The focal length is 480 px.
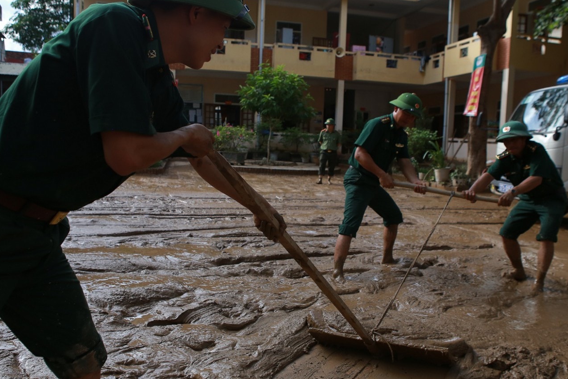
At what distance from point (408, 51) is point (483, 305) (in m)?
22.0

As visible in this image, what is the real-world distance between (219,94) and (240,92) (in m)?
4.14

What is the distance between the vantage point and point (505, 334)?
11.0ft

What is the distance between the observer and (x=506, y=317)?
3.72 m

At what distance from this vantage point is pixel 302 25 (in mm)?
20898

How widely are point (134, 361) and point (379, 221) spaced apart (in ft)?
17.3

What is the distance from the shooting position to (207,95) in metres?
20.0

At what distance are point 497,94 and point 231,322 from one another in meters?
18.4

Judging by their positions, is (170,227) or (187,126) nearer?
(187,126)

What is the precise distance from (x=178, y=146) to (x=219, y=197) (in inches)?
301

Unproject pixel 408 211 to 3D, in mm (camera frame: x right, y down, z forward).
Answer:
(2237, 396, 8577)

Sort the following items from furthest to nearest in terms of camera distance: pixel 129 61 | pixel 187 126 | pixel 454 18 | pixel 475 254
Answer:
pixel 454 18, pixel 475 254, pixel 187 126, pixel 129 61

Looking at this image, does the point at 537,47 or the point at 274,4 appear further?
the point at 274,4

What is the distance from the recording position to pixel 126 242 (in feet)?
17.9

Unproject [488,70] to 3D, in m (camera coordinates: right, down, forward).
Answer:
(4.83, -2.81, 11.23)

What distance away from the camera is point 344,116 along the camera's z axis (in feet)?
75.7

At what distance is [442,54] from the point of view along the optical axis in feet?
58.6

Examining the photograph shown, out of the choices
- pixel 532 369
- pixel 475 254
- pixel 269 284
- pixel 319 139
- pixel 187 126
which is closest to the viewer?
pixel 187 126

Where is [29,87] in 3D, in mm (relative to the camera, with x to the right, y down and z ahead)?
(-749, -301, 1447)

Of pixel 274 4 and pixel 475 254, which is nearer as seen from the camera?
pixel 475 254

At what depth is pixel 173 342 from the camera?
303 cm

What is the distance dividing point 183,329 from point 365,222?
457cm

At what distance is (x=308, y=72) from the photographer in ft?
60.7
